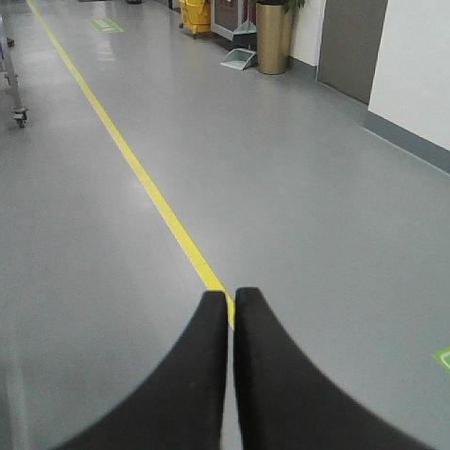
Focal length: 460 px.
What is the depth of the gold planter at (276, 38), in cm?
358.5
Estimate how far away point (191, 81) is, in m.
3.58
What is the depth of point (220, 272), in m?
1.67
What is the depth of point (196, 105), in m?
3.13
